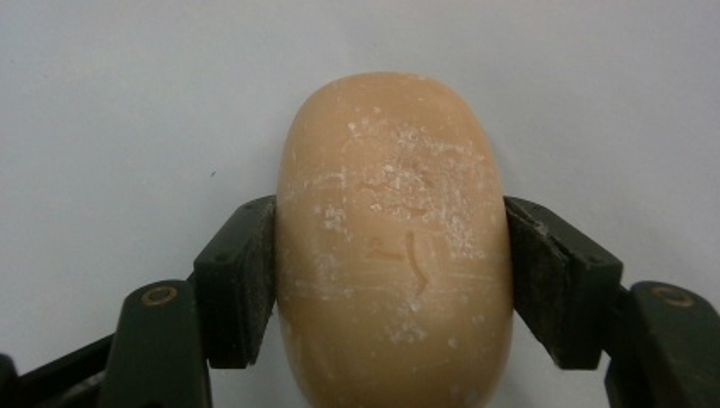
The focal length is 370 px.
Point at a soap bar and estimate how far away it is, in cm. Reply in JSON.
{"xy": [393, 247], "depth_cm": 7.0}
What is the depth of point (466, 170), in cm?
7.8
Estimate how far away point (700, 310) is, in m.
0.060
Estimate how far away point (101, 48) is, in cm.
12.6
